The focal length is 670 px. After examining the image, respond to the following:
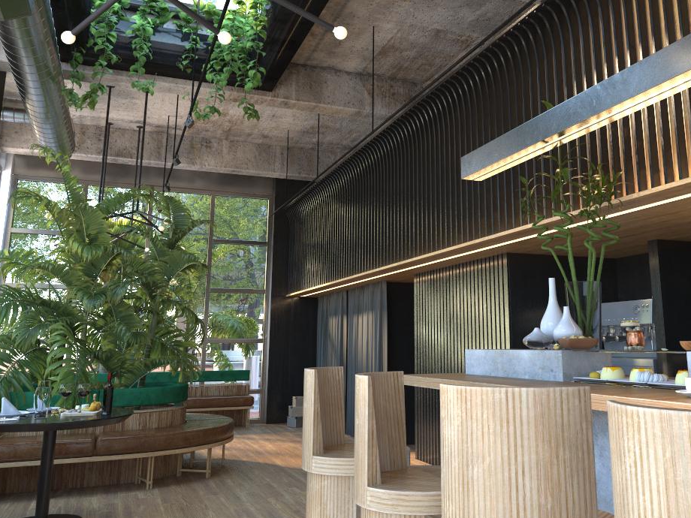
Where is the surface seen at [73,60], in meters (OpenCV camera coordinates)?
(-2.60, -1.91, 6.54)

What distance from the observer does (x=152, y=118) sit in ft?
32.2

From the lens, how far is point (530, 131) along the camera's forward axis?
3.60m

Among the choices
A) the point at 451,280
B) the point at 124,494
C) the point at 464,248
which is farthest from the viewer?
the point at 451,280

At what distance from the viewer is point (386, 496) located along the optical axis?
2.52m

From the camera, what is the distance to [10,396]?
636 centimetres

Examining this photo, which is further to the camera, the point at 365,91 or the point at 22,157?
the point at 22,157

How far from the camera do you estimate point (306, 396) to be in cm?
344

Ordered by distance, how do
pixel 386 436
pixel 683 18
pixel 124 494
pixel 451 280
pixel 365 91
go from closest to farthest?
pixel 386 436, pixel 683 18, pixel 124 494, pixel 451 280, pixel 365 91

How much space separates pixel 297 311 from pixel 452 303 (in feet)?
16.6

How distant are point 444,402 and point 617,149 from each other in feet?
8.09

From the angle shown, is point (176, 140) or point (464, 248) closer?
point (464, 248)

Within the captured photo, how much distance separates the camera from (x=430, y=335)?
7269 millimetres

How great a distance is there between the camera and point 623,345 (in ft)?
18.6

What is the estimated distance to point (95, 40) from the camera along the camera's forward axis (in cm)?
647

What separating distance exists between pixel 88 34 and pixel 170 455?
13.5 feet

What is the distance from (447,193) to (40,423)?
354cm

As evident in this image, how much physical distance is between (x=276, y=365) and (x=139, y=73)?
5.66 meters

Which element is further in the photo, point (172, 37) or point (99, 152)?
point (99, 152)

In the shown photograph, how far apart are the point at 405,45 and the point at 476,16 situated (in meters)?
0.97

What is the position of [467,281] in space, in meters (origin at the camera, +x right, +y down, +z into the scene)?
(1.20, 0.22, 6.52)

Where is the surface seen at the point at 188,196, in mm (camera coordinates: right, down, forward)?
(-2594, -1057, 11379)

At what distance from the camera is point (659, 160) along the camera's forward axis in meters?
3.52
